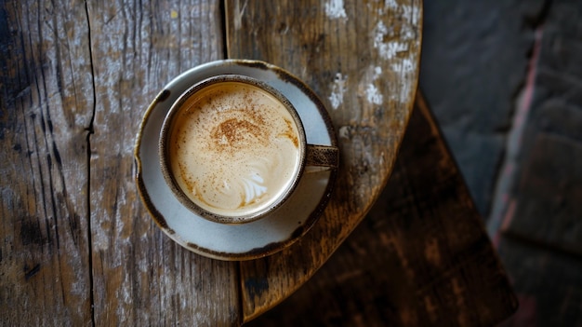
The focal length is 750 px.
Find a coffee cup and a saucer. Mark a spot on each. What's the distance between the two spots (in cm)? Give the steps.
Coffee cup: pixel (235, 149), depth ≈ 51.3 cm
Saucer: pixel (238, 233), depth ≈ 52.5 cm
Gap in the image plane ≈ 5.9 cm
Depth gap = 52.5 − 51.3 = 1.2 cm
Straight-line distance = √(gap in the image plane² + depth gap²) = √(5.9² + 1.2²) = 6.0 cm
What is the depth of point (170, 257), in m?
0.542
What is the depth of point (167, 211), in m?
0.523
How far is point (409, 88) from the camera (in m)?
0.553
